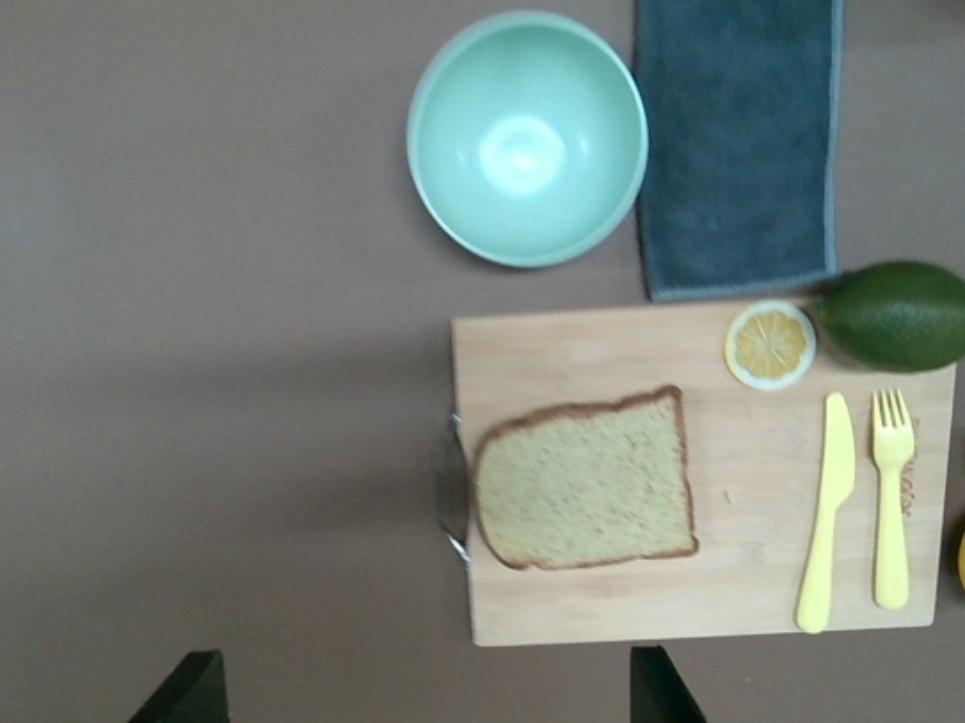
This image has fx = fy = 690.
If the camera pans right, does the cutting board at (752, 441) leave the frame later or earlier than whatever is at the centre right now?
later
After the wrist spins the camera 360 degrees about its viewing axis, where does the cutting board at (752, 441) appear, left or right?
right
